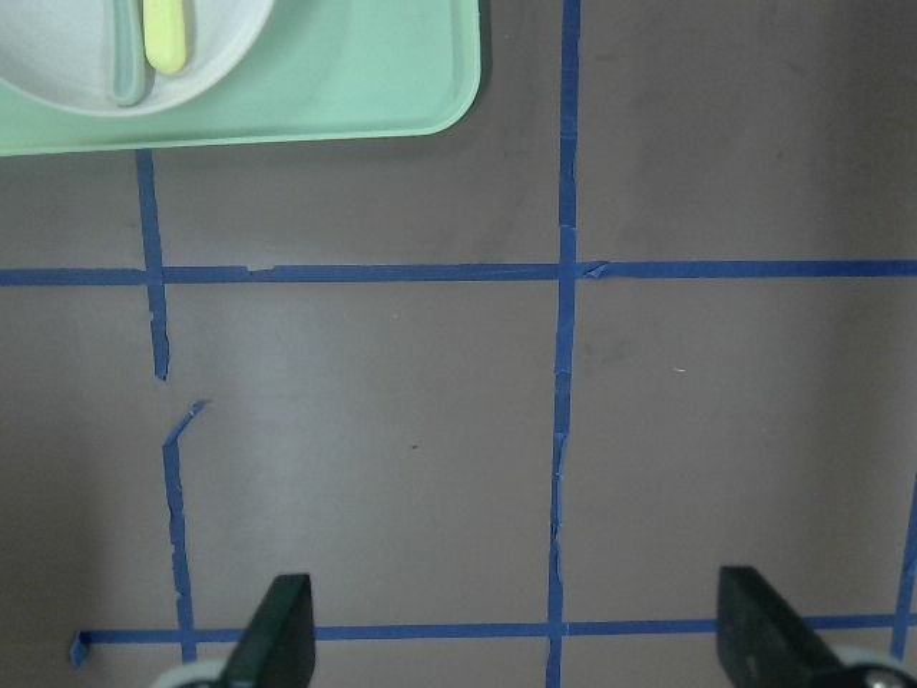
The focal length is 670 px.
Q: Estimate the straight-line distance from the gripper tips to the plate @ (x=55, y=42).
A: approximately 37.9 centimeters
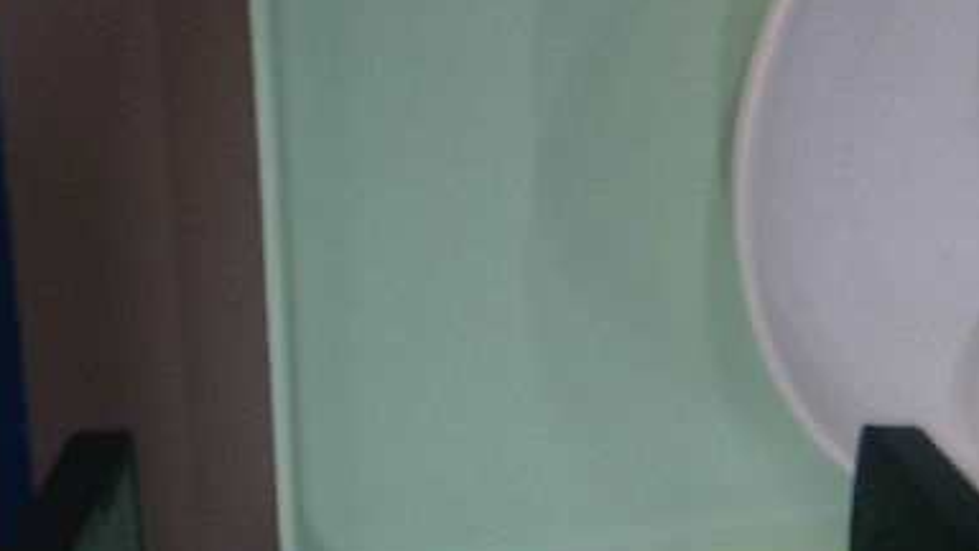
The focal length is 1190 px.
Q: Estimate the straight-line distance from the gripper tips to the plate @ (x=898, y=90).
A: approximately 16.4 centimeters
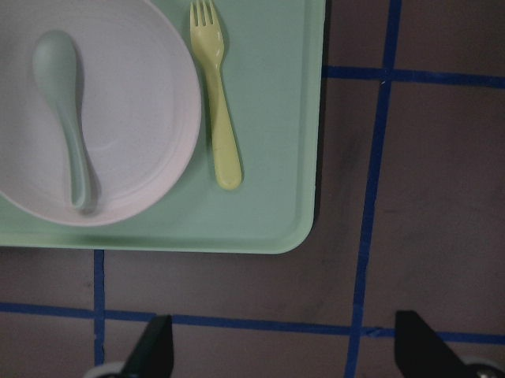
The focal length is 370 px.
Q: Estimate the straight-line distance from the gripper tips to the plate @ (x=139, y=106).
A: approximately 22.1 centimeters
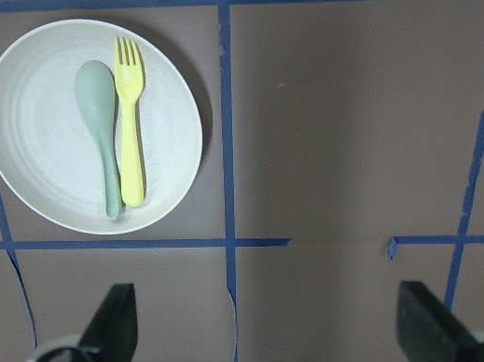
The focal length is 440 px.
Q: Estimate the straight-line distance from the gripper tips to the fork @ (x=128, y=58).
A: approximately 28.6 centimeters
